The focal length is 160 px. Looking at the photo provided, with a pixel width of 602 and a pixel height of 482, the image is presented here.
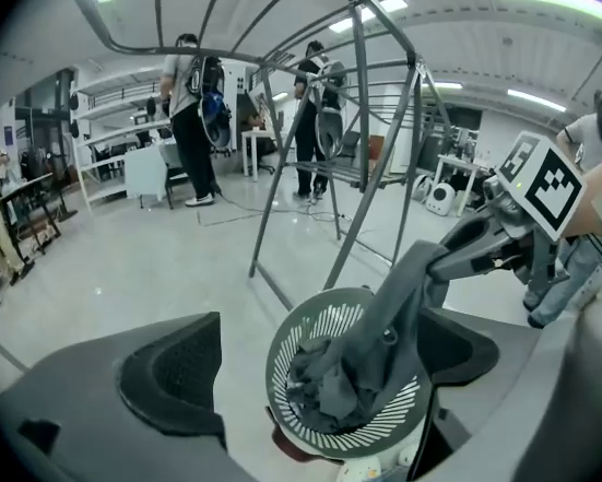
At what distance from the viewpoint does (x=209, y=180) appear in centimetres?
162.0

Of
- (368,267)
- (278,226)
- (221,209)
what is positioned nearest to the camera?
(368,267)

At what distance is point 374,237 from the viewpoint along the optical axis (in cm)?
120.2

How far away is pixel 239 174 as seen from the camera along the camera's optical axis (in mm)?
2985

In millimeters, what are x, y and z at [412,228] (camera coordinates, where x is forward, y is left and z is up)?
(1362, -1050, 106)

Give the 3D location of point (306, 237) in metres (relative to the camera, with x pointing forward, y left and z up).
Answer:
(1.177, -0.038, 0.023)

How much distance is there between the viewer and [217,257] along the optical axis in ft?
3.160

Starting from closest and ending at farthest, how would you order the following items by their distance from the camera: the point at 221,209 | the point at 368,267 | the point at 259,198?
the point at 368,267, the point at 221,209, the point at 259,198

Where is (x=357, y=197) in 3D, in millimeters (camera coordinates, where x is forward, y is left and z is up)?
(2063, -749, 580)

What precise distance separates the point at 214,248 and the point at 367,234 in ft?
3.645

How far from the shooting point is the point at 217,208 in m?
1.594

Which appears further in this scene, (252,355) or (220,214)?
(220,214)

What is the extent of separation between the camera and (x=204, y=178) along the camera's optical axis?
1552mm

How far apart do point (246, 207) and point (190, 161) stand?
734 millimetres

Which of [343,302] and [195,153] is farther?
[195,153]

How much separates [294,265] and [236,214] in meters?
0.859

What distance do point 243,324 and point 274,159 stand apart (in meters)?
3.500

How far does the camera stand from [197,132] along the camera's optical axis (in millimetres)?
1262

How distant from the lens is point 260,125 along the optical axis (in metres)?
2.388

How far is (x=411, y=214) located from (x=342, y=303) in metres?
1.761

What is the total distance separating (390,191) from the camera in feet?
8.123

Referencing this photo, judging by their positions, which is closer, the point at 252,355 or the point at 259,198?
the point at 252,355

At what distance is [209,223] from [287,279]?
92.8 centimetres
